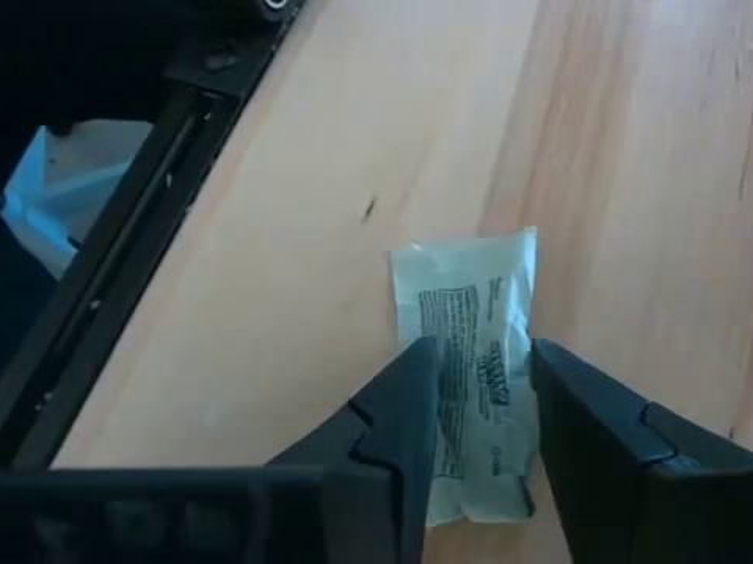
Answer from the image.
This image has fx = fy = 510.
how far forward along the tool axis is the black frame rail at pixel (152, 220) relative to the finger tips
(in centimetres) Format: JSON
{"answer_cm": 2.1}
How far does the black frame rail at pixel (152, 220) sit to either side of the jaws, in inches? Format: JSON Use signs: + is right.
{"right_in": -3.1}
